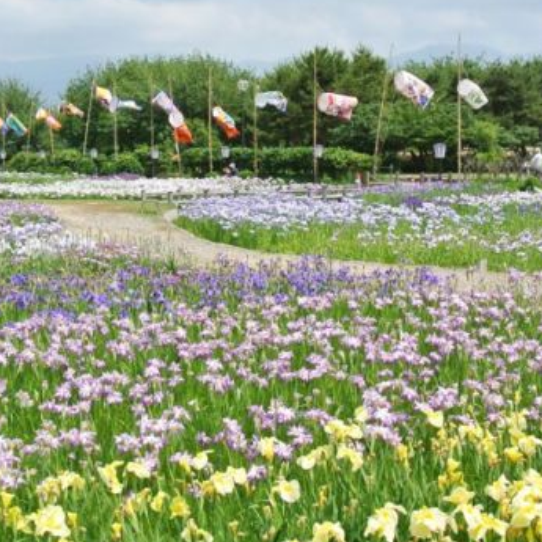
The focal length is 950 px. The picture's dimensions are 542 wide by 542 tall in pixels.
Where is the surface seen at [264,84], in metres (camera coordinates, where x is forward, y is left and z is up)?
(55.86, 0.38, 10.76)

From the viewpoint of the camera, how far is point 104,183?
37.8 m

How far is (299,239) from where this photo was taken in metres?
15.1

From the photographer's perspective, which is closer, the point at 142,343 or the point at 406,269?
the point at 142,343

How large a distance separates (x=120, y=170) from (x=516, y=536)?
151ft

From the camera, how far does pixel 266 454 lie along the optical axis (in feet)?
12.2

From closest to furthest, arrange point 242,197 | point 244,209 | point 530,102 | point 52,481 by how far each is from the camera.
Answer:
point 52,481 < point 244,209 < point 242,197 < point 530,102

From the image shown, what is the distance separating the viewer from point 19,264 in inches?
461

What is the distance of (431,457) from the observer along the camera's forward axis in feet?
14.8

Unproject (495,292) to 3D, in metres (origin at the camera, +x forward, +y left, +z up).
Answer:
(9.66, -2.25, -0.23)

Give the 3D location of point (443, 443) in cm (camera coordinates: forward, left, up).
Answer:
(428, -78, -78)

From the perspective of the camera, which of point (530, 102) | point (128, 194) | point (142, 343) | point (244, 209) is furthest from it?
point (530, 102)

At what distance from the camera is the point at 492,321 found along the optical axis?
798 centimetres

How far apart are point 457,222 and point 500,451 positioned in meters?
13.5

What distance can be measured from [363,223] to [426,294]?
841cm

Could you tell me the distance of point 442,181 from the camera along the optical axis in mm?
33137

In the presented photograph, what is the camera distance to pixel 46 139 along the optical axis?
64.4 m

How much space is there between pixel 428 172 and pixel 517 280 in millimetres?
38029

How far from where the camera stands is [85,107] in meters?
64.3

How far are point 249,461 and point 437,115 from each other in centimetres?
4292

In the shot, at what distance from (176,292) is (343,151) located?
106ft

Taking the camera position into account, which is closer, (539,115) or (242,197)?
(242,197)

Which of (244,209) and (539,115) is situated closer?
(244,209)
